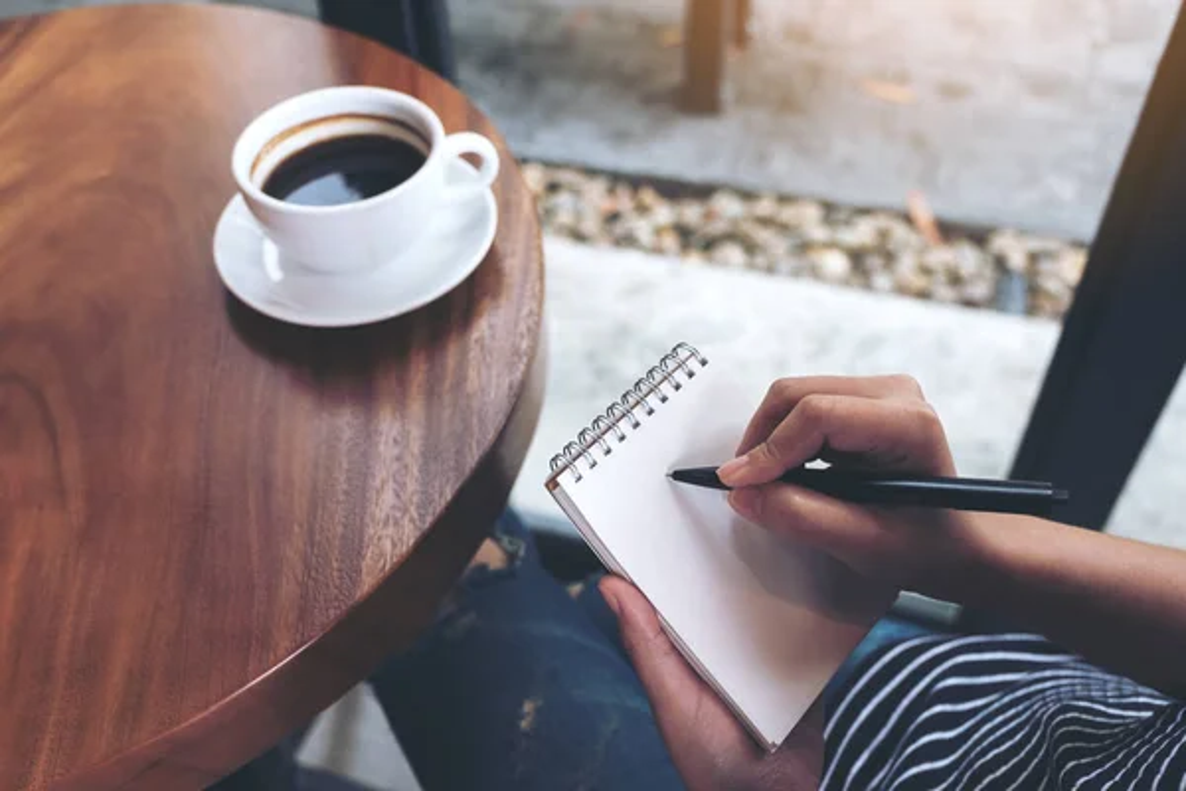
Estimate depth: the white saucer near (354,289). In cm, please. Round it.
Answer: 68 cm, roughly.
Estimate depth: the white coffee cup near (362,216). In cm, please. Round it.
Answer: 64 cm, roughly.
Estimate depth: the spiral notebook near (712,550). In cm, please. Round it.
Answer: 63 cm, roughly.
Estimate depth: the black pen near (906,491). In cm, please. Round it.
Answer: 58 cm, roughly.
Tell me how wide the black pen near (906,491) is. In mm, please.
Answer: About 10 mm across.
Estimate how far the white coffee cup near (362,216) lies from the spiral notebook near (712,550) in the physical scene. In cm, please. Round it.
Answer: Best guess: 20 cm.
